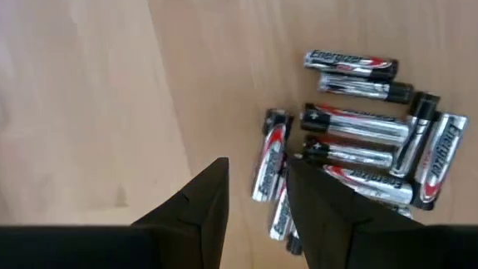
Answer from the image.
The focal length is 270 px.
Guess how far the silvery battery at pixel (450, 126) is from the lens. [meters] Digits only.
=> 0.121
